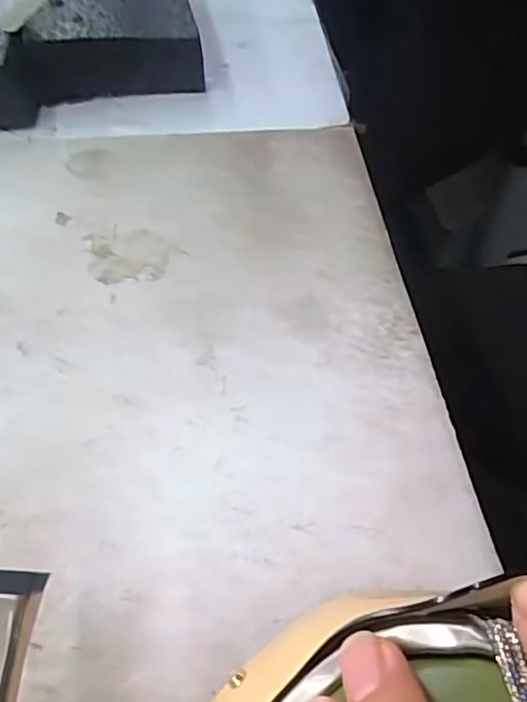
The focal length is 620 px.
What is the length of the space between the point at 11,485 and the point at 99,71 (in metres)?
0.23

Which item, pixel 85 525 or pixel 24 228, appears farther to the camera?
pixel 24 228

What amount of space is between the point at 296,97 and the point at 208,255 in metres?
0.12

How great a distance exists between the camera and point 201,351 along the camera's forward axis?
0.28m

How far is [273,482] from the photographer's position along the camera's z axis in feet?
0.80

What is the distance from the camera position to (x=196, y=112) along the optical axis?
1.195 feet

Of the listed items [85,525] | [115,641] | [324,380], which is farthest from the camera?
[324,380]

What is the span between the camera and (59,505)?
9.61 inches

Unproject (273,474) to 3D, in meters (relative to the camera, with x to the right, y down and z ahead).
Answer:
(0.005, 0.050, 0.247)

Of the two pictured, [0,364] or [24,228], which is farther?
[24,228]

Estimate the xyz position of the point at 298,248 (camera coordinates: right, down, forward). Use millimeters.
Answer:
(18, -48, 305)

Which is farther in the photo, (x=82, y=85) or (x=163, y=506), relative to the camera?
(x=82, y=85)

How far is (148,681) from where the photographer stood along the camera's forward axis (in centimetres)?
20.9

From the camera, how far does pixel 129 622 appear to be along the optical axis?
0.724ft

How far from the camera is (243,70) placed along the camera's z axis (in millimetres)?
382

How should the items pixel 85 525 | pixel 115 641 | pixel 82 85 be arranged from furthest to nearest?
pixel 82 85, pixel 85 525, pixel 115 641

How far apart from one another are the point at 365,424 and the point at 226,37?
261 mm

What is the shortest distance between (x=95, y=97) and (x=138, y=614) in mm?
280

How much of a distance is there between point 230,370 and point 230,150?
13.4 centimetres

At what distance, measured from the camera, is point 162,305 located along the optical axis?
0.29 meters

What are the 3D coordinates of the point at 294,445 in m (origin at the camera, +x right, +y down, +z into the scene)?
(0.014, 0.039, 0.251)

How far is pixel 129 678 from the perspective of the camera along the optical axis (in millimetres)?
211

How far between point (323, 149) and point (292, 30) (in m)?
0.11
